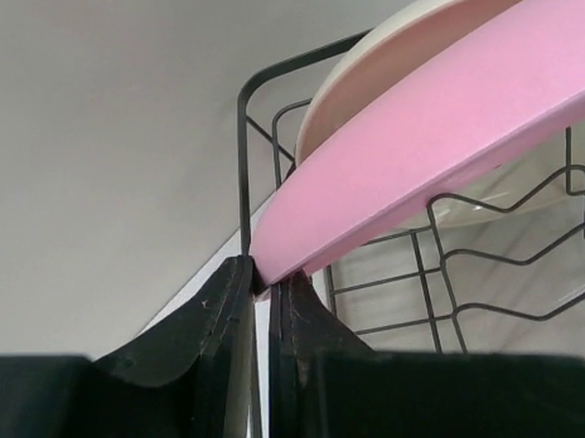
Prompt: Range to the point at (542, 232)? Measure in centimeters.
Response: 33.9 cm

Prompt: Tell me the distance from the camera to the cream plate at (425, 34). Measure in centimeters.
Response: 18.1 cm

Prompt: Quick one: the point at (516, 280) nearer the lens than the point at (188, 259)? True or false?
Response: true

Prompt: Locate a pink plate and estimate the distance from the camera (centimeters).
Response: (488, 95), 8.6 cm

